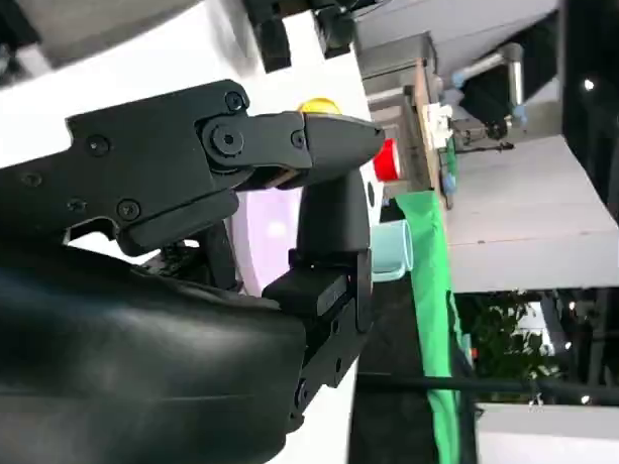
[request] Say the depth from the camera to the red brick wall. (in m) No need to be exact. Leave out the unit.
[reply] No red brick wall in this image.
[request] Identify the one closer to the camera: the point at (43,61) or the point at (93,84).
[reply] point at (93,84)
